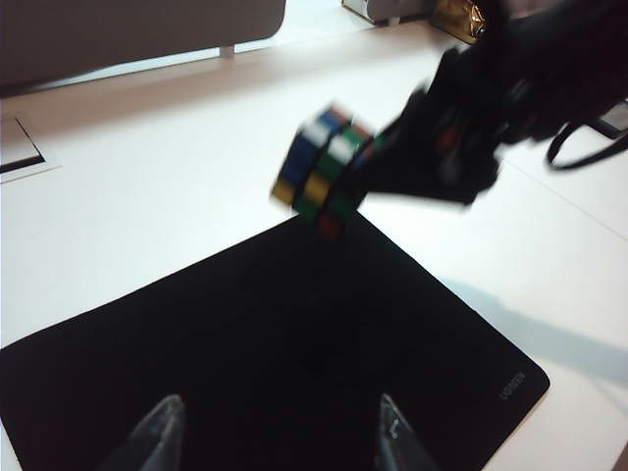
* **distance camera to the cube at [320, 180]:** 28.4cm
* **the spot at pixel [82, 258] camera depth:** 40.6cm
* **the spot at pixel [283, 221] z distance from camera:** 48.3cm
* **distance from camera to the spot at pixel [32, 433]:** 29.9cm
